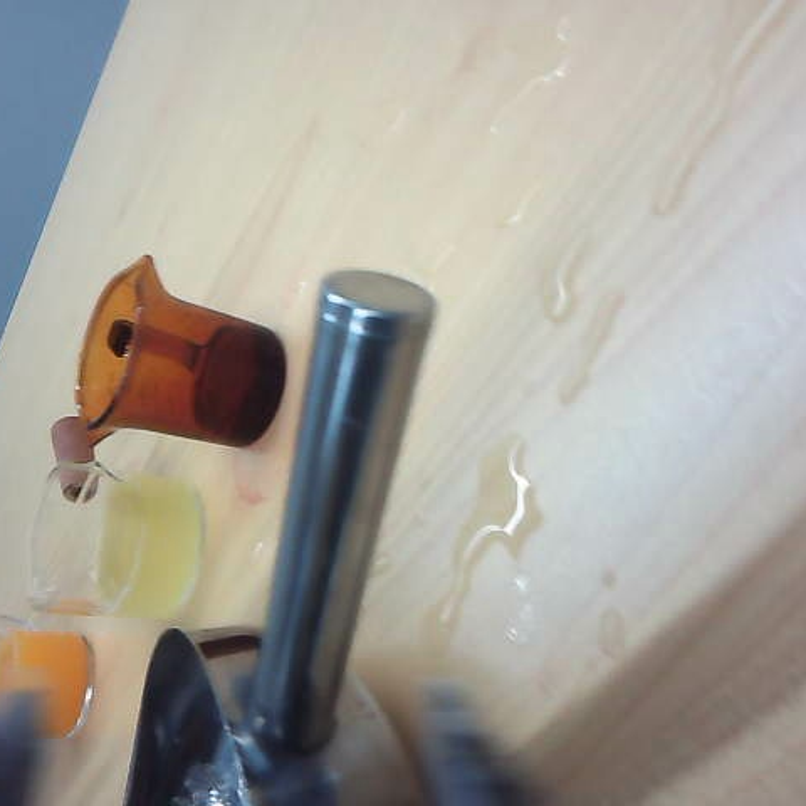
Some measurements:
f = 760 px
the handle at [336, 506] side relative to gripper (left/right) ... Right.
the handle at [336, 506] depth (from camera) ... 130 mm.
